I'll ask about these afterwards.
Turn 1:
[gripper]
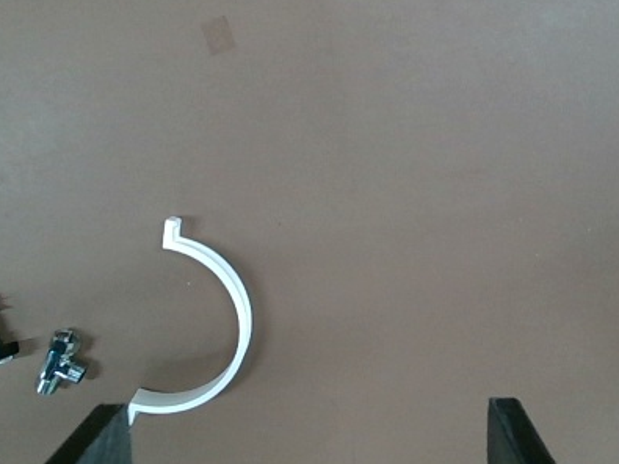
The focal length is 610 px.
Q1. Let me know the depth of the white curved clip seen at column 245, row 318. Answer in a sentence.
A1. The depth is 21.9 in.

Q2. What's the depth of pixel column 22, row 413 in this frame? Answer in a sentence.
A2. I'd estimate 23.8 in.

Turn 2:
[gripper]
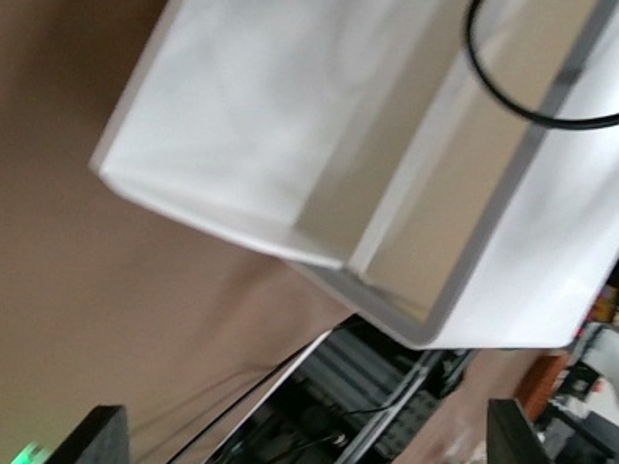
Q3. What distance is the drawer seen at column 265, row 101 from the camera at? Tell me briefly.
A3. 14.2 in or so.

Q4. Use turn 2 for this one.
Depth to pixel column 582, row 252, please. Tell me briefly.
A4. Approximately 19.2 in.

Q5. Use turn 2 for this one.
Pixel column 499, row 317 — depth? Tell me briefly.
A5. 15.6 in.

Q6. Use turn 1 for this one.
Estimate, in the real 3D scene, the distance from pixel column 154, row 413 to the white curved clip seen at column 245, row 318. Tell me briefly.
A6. About 4.9 in, straight-line.

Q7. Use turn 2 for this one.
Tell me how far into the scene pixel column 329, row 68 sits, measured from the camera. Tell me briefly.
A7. 15.1 in, roughly.

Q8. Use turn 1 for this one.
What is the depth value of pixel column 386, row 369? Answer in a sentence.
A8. The depth is 22.5 in.

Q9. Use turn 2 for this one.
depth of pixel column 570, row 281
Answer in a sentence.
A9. It's 19.6 in away.

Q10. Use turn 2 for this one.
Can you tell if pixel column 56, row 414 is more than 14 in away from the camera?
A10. yep

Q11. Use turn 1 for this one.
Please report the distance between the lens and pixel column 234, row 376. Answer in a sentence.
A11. The depth is 22.9 in.

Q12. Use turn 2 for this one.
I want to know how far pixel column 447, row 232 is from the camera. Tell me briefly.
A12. 13.6 in from the camera.

